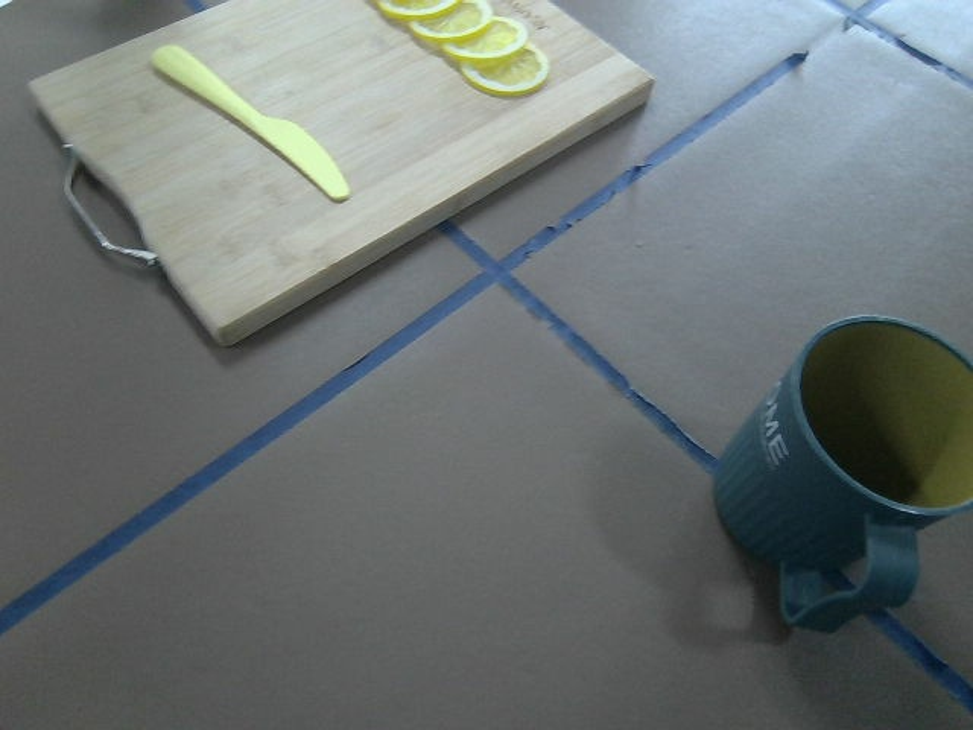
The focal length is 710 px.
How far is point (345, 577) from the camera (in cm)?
29.1
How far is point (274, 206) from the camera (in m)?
0.386
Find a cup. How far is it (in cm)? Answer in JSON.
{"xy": [900, 422], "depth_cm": 28.7}
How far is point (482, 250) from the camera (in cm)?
39.9
